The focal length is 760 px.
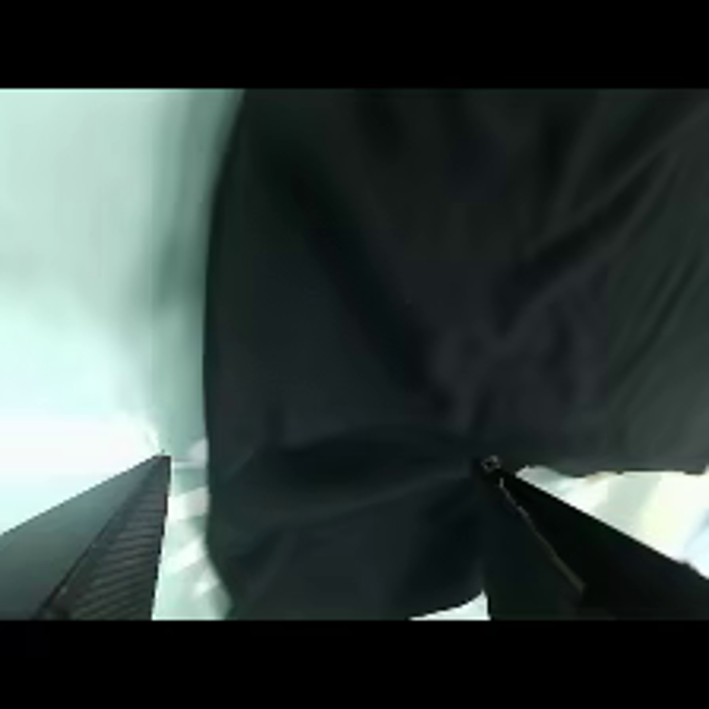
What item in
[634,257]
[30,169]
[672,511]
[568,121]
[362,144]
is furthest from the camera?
[672,511]

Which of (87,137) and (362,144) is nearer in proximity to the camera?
(87,137)

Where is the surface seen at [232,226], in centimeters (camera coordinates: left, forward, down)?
(2.6, 20.5, -3.8)

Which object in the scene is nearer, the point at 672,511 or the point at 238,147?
the point at 238,147

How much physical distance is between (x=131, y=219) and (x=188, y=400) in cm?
6.3

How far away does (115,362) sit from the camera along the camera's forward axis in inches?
8.01

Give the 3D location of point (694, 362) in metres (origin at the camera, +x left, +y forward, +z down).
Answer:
(-0.229, 0.477, -0.003)

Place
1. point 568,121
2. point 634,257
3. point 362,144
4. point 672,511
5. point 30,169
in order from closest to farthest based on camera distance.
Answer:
1. point 30,169
2. point 362,144
3. point 568,121
4. point 634,257
5. point 672,511

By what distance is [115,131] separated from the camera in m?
0.17

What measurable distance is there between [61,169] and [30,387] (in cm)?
5.6

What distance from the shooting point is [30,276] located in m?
0.18

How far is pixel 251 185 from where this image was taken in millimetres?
201

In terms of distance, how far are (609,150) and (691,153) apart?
0.08m

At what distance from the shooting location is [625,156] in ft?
1.05

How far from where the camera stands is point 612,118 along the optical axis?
0.30 meters

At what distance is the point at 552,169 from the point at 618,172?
0.05 meters

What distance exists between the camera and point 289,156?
202 millimetres

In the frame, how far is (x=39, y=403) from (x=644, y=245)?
0.31m

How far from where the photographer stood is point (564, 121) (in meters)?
0.28

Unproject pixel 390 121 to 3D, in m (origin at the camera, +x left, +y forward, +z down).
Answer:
(-0.018, 0.222, -0.072)

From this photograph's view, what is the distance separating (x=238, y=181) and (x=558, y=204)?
0.16m

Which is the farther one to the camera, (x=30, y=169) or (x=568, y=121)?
(x=568, y=121)

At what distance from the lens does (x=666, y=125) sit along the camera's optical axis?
331mm
